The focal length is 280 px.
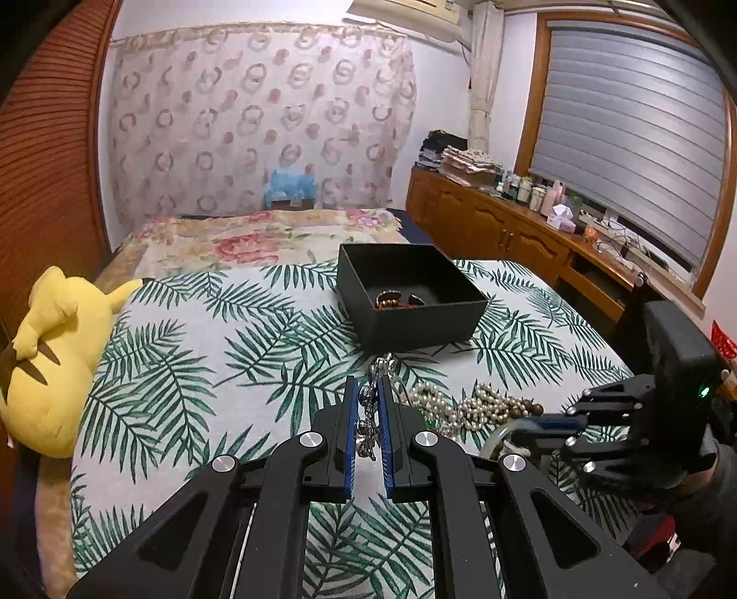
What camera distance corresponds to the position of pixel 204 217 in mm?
1197

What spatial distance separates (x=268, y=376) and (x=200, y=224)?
126.2 cm

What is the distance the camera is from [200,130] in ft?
4.474

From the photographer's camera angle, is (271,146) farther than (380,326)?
Yes

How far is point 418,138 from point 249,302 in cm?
227.0

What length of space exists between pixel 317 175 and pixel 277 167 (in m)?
0.311

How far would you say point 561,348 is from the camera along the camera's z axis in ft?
1.055

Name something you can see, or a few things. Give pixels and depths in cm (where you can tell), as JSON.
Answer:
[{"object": "wooden dresser", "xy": [530, 235], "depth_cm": 126.5}, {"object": "yellow plush toy", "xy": [51, 360]}, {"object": "silver hair comb", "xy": [367, 415]}, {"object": "black box", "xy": [410, 295], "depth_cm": 36.0}, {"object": "flowered bedspread", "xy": [258, 235], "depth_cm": 113.9}]

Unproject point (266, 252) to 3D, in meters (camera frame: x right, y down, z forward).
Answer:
(-0.392, -0.236, 1.022)

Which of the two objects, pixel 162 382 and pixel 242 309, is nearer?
pixel 162 382

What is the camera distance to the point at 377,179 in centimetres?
206.2

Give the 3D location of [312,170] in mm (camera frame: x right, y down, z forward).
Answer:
(-413, -1060, 1885)

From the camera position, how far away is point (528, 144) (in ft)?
4.921

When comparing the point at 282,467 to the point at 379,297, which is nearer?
the point at 282,467

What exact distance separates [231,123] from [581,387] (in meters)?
2.165

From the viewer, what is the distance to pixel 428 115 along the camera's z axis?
186.2 cm

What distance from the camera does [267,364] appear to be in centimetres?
24.1

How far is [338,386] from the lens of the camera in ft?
0.773
